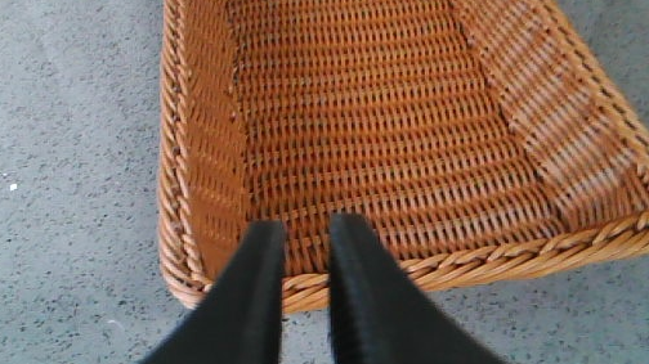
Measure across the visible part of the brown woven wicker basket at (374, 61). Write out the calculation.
Physical size ≈ 24.0 cm
Edge pixels: (161, 120), (596, 62)
Size in the image = √((596 − 161)² + (120 − 62)²) = 439 px
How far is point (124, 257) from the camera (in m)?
0.347
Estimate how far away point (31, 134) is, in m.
0.411
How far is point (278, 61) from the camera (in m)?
0.440
